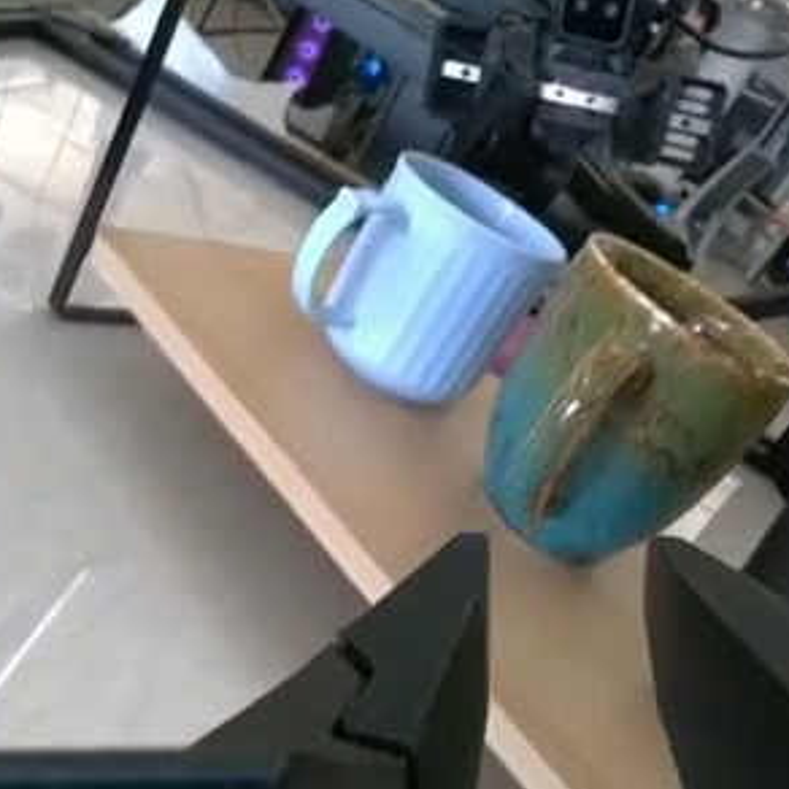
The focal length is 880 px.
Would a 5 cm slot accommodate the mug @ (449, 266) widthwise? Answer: no
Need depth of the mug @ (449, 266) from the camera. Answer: 35.5 cm
